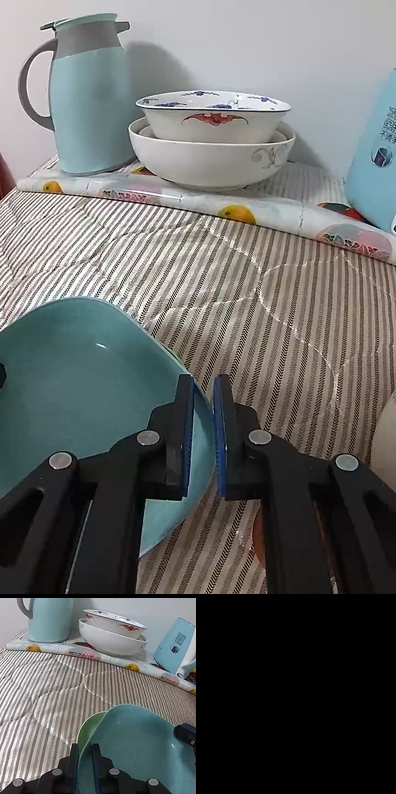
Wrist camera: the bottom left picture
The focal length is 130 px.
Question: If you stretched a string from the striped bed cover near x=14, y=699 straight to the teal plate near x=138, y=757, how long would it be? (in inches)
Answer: 8.2 in

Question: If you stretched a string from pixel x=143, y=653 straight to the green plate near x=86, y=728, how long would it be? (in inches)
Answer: 15.3 in

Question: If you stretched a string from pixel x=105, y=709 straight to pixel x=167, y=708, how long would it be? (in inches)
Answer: 6.3 in

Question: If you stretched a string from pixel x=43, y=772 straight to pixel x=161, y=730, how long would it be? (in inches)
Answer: 6.5 in

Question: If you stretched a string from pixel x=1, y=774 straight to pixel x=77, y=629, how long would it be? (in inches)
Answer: 18.4 in

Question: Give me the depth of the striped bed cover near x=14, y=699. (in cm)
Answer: 17.9 cm

